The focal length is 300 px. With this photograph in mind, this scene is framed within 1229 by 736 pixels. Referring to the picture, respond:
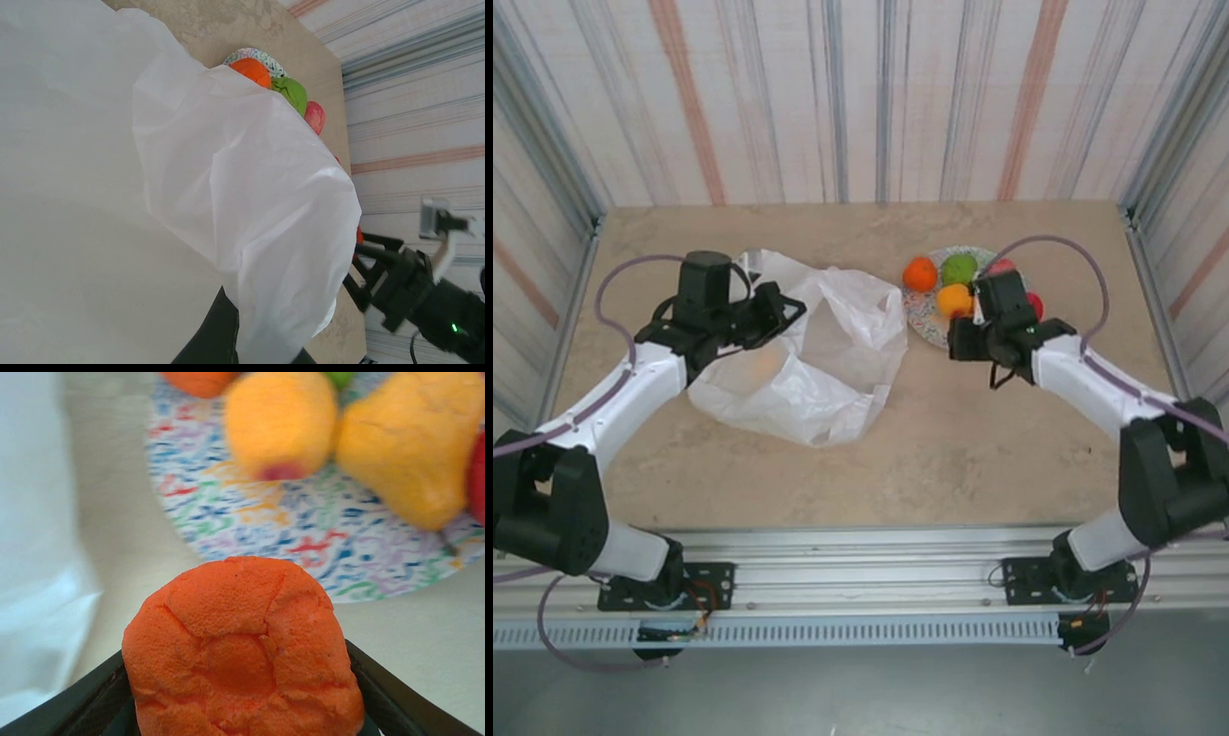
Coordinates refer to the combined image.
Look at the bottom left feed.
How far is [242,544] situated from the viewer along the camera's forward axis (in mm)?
196

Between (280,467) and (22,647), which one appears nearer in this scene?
(280,467)

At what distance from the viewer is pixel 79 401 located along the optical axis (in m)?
0.251

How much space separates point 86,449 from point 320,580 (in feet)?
0.688

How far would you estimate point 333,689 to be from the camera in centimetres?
7.1

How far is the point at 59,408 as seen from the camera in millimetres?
254

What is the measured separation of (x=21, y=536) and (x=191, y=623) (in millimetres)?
231

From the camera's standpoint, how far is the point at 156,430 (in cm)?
22.0

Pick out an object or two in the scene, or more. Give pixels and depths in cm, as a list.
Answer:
- speckled plate (303, 535): 19.2 cm
- wrinkled orange fruit (241, 653): 7.4 cm

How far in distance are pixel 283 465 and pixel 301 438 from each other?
0.016 m

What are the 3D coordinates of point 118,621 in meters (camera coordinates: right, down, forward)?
(-0.086, 0.049, 0.209)

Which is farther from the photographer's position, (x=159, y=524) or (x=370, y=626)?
(x=159, y=524)

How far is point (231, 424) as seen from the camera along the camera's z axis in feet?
0.521

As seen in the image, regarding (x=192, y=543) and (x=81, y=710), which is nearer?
(x=81, y=710)

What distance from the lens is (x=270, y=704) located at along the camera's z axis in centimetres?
7.0

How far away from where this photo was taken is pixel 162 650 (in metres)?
0.073

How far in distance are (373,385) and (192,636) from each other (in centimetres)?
21.2

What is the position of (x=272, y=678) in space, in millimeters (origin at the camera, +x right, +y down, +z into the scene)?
(8, 31, 73)
